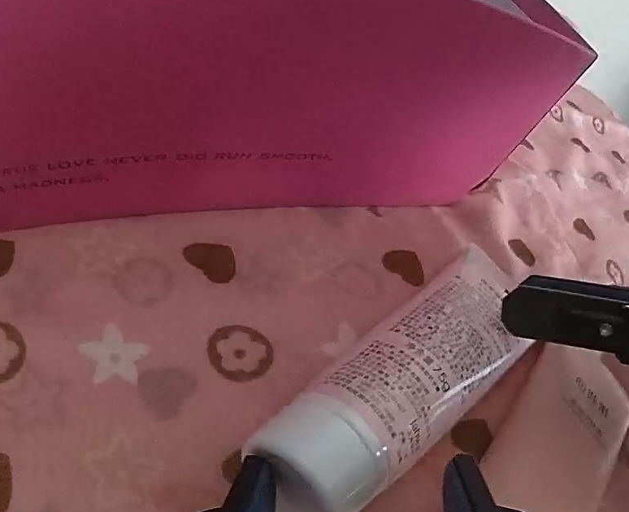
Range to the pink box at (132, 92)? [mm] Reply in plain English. The photo places the pink box at (132, 92) at a depth of 132 millimeters.
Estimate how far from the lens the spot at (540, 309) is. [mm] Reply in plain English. Looking through the camera, the spot at (540, 309) is about 163 millimeters away.
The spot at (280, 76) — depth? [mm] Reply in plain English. The spot at (280, 76) sits 147 millimeters from the camera.
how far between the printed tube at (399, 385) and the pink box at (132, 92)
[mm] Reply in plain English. Measured point to point, the printed tube at (399, 385) and the pink box at (132, 92) are 113 millimeters apart.
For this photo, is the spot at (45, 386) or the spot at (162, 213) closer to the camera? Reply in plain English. When the spot at (45, 386) and the spot at (162, 213) are compared by distance to the camera, the closer is the spot at (45, 386).
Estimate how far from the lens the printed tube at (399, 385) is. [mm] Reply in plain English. The z-distance from the camera to the printed tube at (399, 385) is 133 millimeters.
